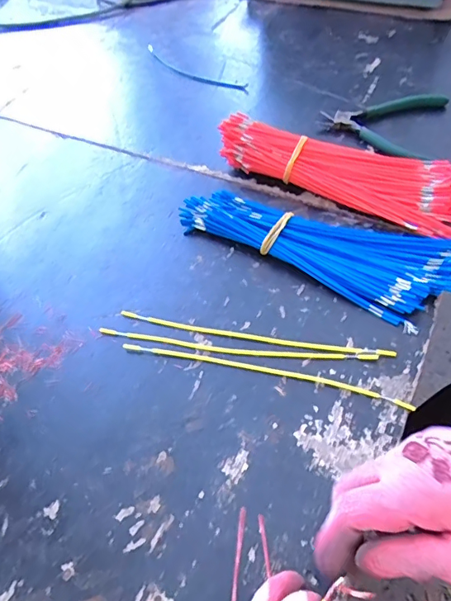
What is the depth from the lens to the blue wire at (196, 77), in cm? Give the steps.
Edge pixels: (149, 53), (247, 92)
True size across the line of sight ≈ 15.0 cm
Apparent size = √((247 − 149)² + (92 − 53)²) = 105 px
Focal length ≈ 480 px
Distance = focal length × true size ÷ apparent size = 480 × 15.0 ÷ 105 = 68.6 cm
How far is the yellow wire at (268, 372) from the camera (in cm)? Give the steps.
Edge pixels: (124, 344), (415, 407)
True size across the line of sight ≈ 23.3 cm
Apparent size = √((415 − 124)² + (407 − 344)²) = 298 px
Distance = focal length × true size ÷ apparent size = 480 × 23.3 ÷ 298 = 37.5 cm
